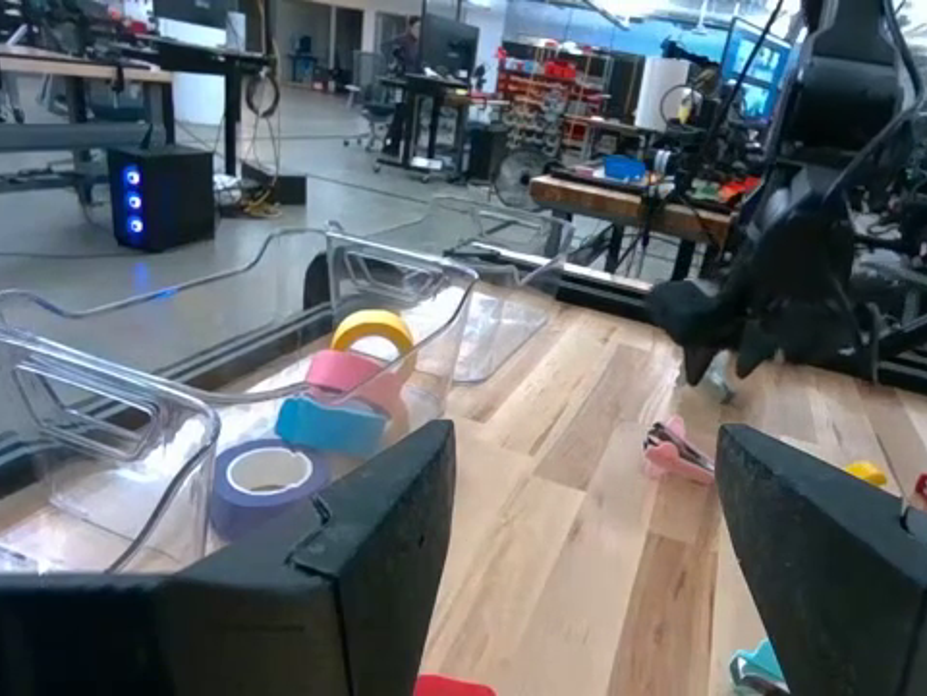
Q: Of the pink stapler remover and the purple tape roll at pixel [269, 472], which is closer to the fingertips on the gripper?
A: purple tape roll
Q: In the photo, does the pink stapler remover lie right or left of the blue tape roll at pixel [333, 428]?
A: right
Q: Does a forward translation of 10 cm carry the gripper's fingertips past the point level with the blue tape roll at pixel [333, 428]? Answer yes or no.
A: No
